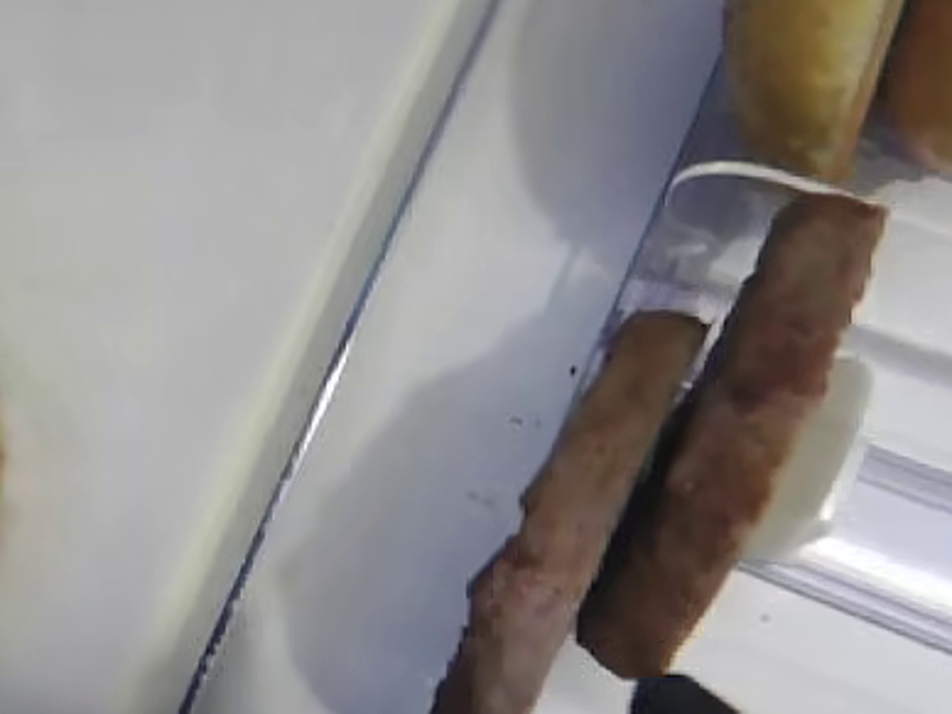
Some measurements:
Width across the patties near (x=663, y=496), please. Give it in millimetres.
18 millimetres
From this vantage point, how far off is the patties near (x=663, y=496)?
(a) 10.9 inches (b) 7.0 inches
(b) 7.0 inches
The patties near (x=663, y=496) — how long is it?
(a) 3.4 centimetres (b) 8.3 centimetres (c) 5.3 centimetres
(b) 8.3 centimetres
